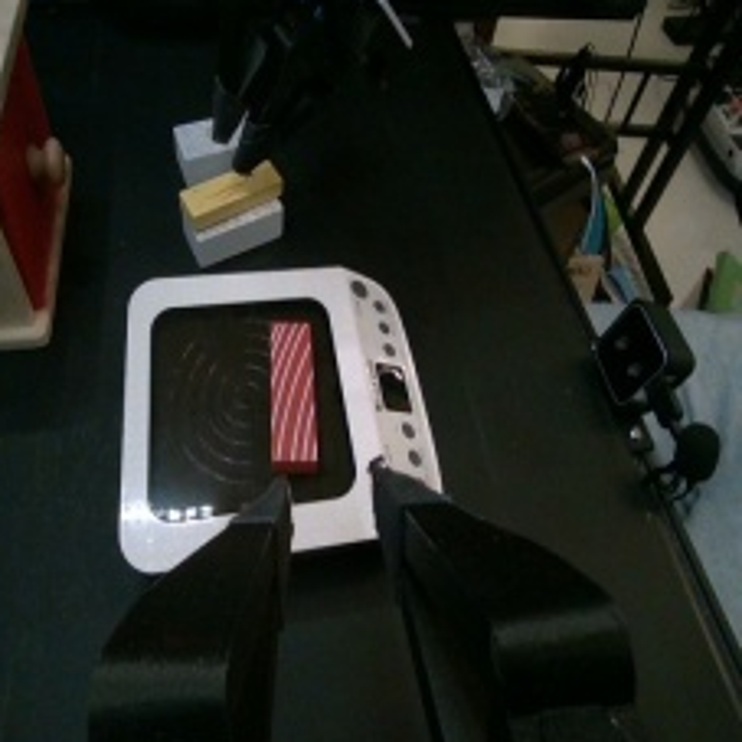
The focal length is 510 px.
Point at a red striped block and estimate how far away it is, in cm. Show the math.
Location: (299, 387)
Endpoints: (269, 397), (315, 397)
Apparent span = 315 - 269 = 46 px
Physical span ≈ 2.6 cm
Depth = focal length * physical span / apparent span = 510 * 2.6 / 46 = 28.8 cm
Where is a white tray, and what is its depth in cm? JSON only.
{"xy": [161, 485], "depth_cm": 27.0}
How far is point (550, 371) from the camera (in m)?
0.367
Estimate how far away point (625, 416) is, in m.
0.352
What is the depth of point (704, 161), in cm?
172.6
